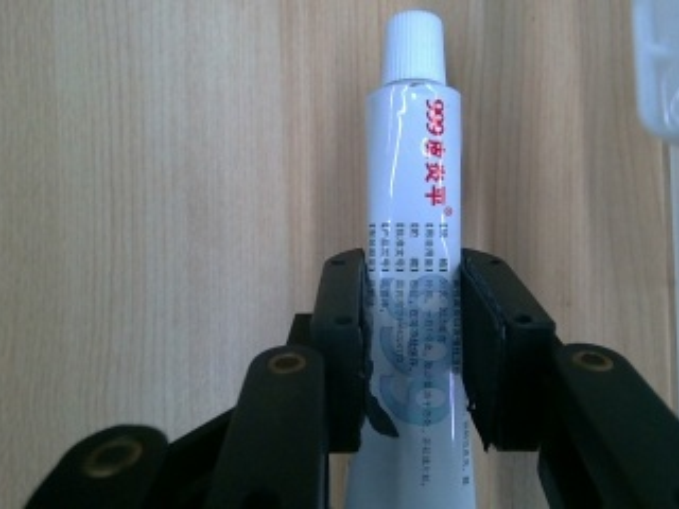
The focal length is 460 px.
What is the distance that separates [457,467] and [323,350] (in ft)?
0.135

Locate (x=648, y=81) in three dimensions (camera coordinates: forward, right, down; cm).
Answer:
(12.5, 8.8, -4.9)

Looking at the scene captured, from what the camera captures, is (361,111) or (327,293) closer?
(327,293)

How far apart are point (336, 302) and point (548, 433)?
41mm

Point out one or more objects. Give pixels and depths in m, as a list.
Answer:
- white ointment tube (412, 213): 0.096 m

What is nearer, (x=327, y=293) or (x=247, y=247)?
(x=327, y=293)

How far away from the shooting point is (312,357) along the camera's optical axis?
0.239ft

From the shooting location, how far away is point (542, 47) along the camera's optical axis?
0.126 meters

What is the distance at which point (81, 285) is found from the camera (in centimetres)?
13.1

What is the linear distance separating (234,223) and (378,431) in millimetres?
68

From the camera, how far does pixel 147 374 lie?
13.0cm

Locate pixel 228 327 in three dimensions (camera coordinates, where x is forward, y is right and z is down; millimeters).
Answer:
(129, -30, 20)

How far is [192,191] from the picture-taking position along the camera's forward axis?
13.0 centimetres

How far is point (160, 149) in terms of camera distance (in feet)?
0.429

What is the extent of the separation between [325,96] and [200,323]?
0.072 m

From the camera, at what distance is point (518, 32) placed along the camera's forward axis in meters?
0.127

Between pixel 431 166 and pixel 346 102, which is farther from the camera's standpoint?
pixel 346 102

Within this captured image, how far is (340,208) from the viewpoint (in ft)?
0.421
